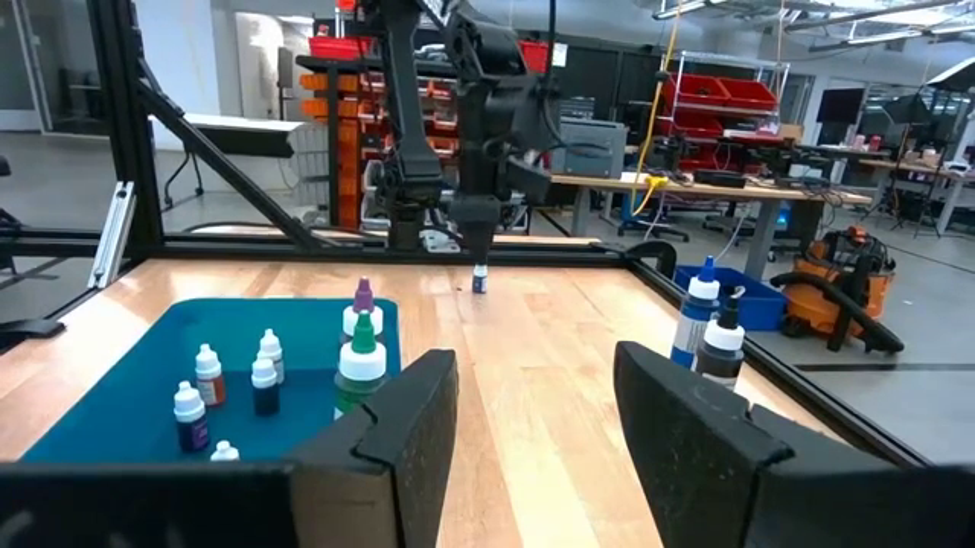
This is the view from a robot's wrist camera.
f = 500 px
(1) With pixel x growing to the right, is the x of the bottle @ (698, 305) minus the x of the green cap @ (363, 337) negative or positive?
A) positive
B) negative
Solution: A) positive
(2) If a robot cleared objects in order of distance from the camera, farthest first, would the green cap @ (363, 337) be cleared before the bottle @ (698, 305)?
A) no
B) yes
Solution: A) no
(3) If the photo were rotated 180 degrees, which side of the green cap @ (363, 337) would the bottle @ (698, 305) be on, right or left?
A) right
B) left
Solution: B) left
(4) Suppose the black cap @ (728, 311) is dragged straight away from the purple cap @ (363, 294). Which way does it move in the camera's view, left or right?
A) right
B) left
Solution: A) right
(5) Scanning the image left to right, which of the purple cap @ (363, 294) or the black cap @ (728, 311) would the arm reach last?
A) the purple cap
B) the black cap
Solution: B) the black cap
